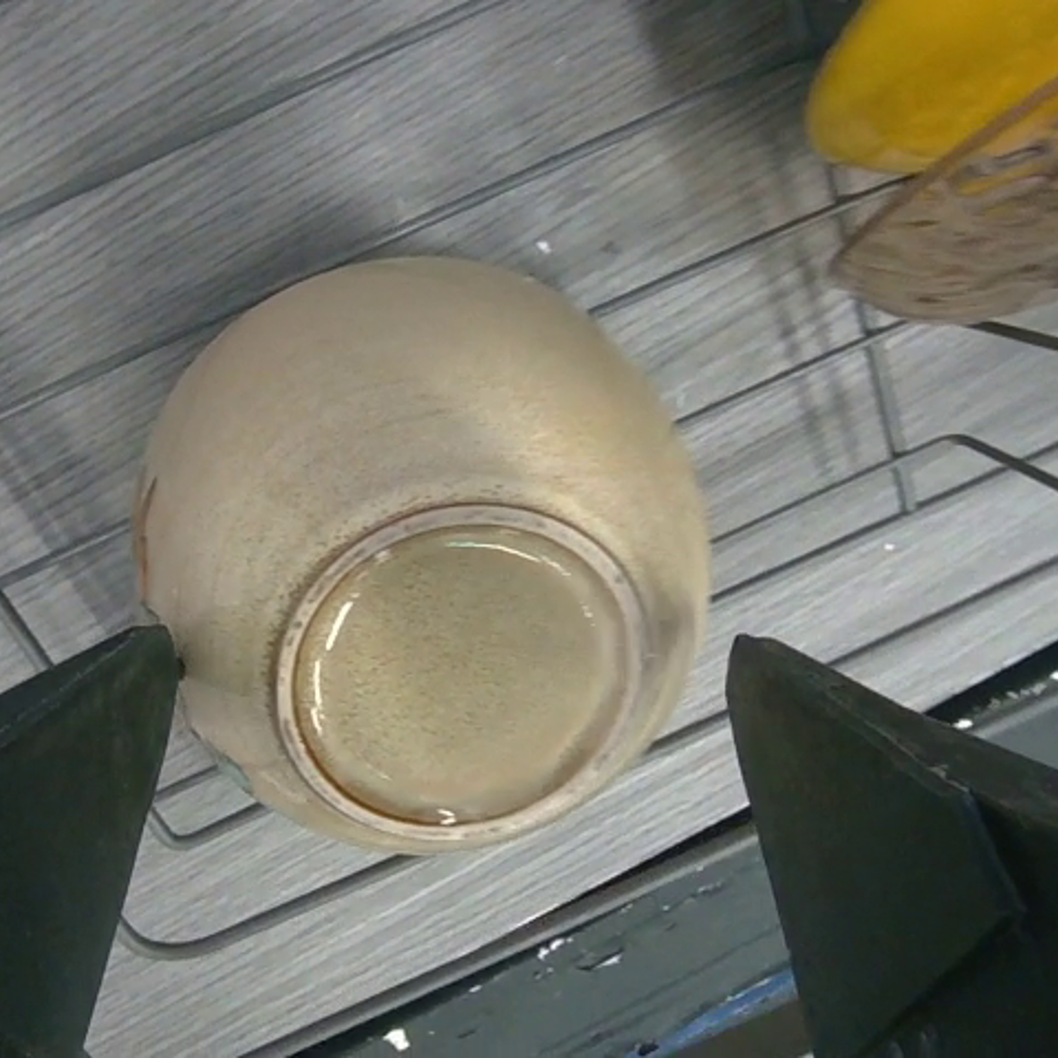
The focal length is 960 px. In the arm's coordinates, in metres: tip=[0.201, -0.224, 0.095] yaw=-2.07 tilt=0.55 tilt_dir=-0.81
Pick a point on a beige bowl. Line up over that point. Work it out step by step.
Beige bowl: at (422, 508)
Spot straight below the gripper: (444, 648)
Error right in the image ≈ -0.004 m
Error up in the image ≈ 0.024 m
Image right, in the arm's axes = (cos(yaw), sin(yaw)) = (cos(-2.07), sin(-2.07)) = (-0.479, -0.878)
Image up, in the arm's axes = (-sin(yaw), cos(yaw)) = (0.878, -0.479)
Move = error right × image right + error up × image up = -0.004 × (-0.479, -0.878) + 0.024 × (0.878, -0.479) = (0.023, -0.008) m
Goal = tip + move = (0.201, -0.224) + (0.023, -0.008) = (0.224, -0.232) m
Length of the move = √(0.023² + (-0.008)²) = 0.024 m
Lined up already (within 0.02 m)? 0.024 ≥ 0.02, so no
